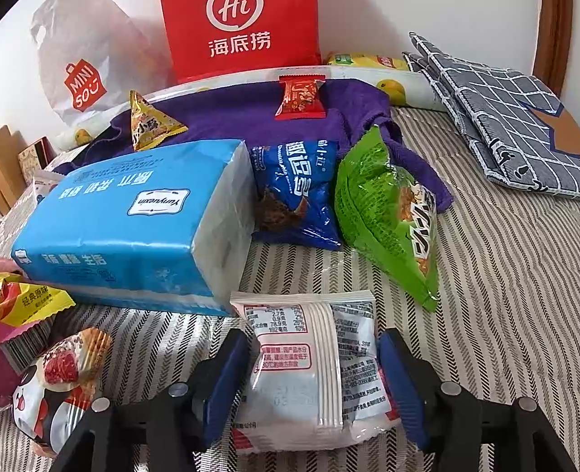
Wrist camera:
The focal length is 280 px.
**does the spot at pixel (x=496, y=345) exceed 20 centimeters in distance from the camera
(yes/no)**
No

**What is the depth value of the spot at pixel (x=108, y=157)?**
29.2 centimeters

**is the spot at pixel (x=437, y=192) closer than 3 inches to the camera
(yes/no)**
No

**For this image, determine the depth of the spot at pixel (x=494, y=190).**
19.1 centimeters

